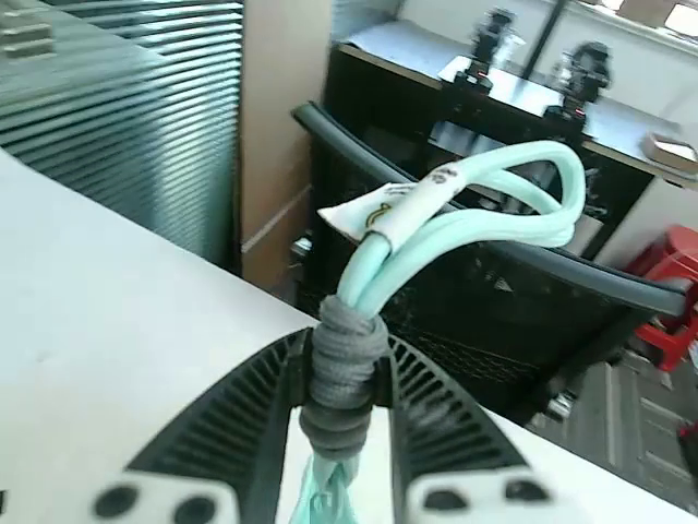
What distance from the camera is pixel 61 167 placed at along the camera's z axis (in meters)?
0.84

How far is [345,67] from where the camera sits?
1509 mm

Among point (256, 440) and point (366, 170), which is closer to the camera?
point (256, 440)

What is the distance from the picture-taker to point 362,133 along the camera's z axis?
1.70 metres

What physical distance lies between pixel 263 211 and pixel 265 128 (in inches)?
9.44

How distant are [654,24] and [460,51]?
63.9cm

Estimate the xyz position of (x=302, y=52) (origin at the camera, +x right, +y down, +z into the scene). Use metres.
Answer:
(-0.143, -0.526, 1.239)

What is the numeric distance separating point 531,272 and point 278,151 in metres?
0.92

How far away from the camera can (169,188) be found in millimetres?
1112

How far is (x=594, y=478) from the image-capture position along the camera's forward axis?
20.38 inches

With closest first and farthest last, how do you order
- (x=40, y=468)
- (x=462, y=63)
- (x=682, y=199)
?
(x=40, y=468) < (x=462, y=63) < (x=682, y=199)

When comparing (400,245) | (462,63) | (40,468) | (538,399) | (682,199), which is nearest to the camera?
(400,245)

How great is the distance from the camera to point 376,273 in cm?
12.5

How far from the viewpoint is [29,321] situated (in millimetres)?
481

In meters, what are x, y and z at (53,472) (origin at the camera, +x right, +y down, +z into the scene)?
(-0.241, 0.165, 0.387)

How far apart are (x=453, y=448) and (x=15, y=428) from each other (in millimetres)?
446

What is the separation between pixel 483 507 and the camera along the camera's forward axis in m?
0.07

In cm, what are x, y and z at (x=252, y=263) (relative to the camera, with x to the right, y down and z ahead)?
(-30.4, 0.3, 139.7)

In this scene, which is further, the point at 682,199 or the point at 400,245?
the point at 682,199

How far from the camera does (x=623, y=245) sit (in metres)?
1.96

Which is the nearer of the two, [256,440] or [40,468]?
[256,440]

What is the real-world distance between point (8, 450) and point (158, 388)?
0.400 ft

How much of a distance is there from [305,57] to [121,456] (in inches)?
43.34
